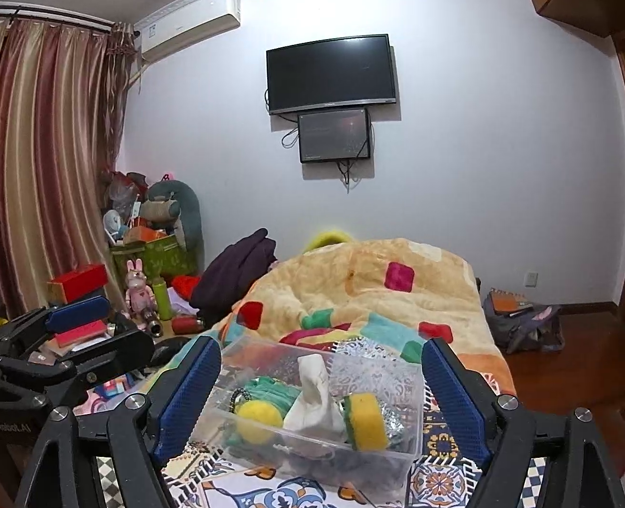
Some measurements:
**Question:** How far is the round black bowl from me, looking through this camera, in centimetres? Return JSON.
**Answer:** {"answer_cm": null}

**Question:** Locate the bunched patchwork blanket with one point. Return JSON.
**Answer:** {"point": [366, 283]}

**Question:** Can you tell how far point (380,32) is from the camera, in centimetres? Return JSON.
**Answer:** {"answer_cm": 134.8}

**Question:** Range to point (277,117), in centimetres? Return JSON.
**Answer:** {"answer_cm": 165.1}

